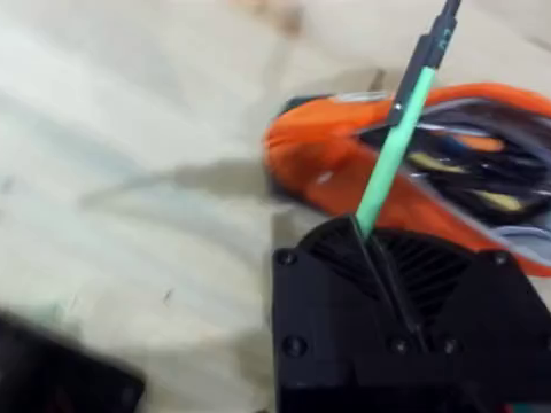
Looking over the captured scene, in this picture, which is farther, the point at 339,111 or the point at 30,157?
the point at 30,157

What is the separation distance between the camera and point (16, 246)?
32.4cm

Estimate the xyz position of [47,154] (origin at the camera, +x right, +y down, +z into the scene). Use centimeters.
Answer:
(-17.9, -4.1, 32.5)

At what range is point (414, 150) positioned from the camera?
0.988 ft

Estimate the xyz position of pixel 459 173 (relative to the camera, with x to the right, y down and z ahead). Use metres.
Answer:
(0.132, -0.024, 0.304)

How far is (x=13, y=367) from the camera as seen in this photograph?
31.6 centimetres

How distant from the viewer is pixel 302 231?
342mm

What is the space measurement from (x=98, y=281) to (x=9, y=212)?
3.42 inches

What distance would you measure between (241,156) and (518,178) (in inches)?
8.03

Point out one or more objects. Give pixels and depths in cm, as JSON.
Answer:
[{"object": "green pen", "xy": [394, 145], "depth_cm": 19.2}, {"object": "bag", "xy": [327, 155], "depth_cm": 26.7}]

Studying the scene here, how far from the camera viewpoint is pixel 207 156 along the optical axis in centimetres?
33.5

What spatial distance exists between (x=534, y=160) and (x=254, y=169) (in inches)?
7.88

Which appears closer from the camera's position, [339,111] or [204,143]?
[339,111]

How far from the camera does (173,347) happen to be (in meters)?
0.336

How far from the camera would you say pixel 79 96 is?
0.326 metres

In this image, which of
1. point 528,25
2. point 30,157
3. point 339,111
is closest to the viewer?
point 339,111

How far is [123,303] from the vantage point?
332 mm

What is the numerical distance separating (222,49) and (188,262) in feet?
0.564
